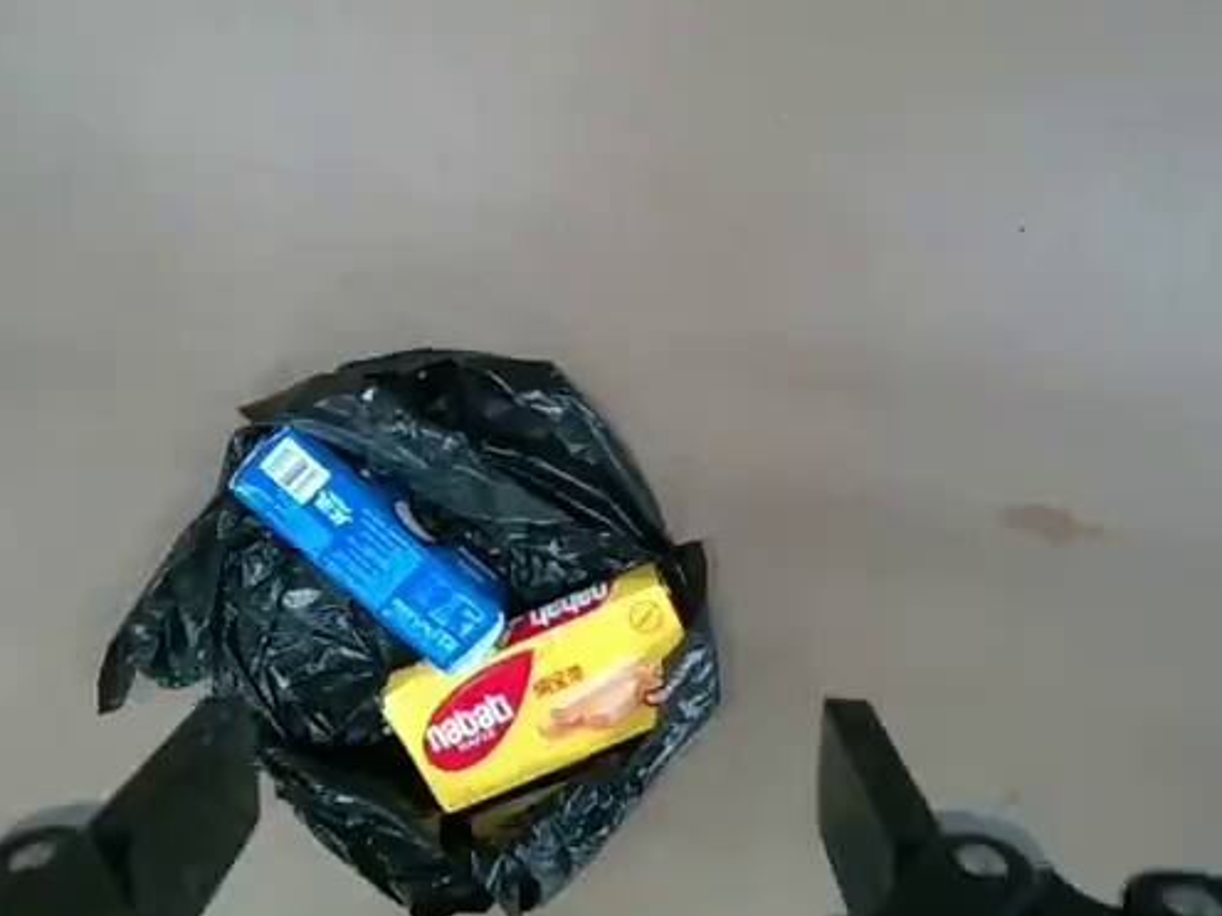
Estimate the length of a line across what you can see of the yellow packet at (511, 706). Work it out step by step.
True size ≈ 19.9 cm
Opposite edges: (407, 752), (683, 632)
Size in the image = sqrt((683 - 407)^2 + (752 - 632)^2) = 301 px
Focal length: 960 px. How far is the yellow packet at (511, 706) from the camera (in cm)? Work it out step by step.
Distance = focal length * true size / size in the image = 960 * 19.9 / 301 = 63.5 cm
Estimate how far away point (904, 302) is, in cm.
60.4
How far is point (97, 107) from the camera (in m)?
0.586
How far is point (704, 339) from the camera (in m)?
0.610
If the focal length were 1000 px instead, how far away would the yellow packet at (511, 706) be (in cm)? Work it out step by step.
Distance = focal length * true size / size in the image = 1000 * 19.9 / 301 = 66.1 cm
